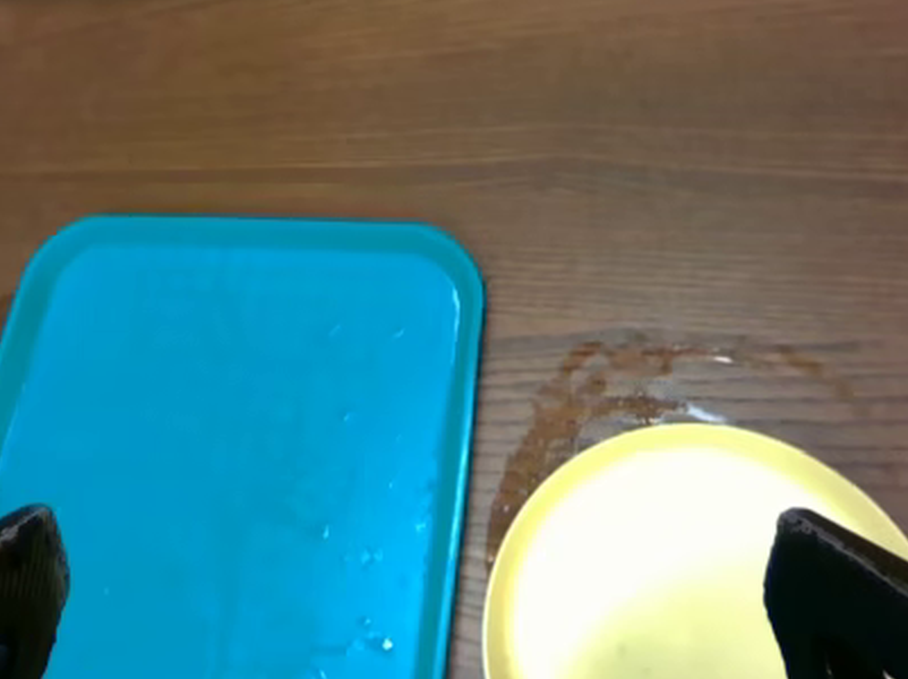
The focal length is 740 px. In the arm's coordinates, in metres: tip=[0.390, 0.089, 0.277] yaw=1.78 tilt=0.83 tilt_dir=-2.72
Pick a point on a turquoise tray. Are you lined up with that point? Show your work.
Turquoise tray: pixel (225, 408)
Spot straight below the gripper: (544, 564)
Error right in the picture ~ -0.177 m
Error up in the picture ~ 0.084 m
Picture right, in the arm's axes = (cos(yaw), sin(yaw)) = (cos(1.78), sin(1.78)) = (-0.208, 0.978)
Picture up, in the arm's axes = (-sin(yaw), cos(yaw)) = (-0.978, -0.208)
Move = error right * picture right + error up * picture up = -0.177 * (-0.208, 0.978) + 0.084 * (-0.978, -0.208) = (-0.045, -0.191) m
New position = tip + move = (0.390, 0.089) + (-0.045, -0.191) = (0.345, -0.102) m
Distance to move = sqrt((-0.045)**2 + (-0.191)**2) = 0.196 m
Lined up (within 0.02 m)? 0.196 >= 0.02, so no
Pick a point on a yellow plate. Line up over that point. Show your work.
Yellow plate: pixel (623, 605)
Spot straight below the gripper: (544, 564)
Error right in the picture ~ 0.034 m
Error up in the picture ~ -0.017 m
Picture right, in the arm's axes = (cos(yaw), sin(yaw)) = (cos(1.78), sin(1.78)) = (-0.208, 0.978)
Picture up, in the arm's axes = (-sin(yaw), cos(yaw)) = (-0.978, -0.208)
Move = error right * picture right + error up * picture up = 0.034 * (-0.208, 0.978) + (-0.017) * (-0.978, -0.208) = (0.010, 0.037) m
New position = tip + move = (0.390, 0.089) + (0.010, 0.037) = (0.400, 0.126) m
Distance to move = sqrt(0.010**2 + 0.037**2) = 0.038 m
Lined up to begin with (within 0.02 m)? 0.038 >= 0.02, so no
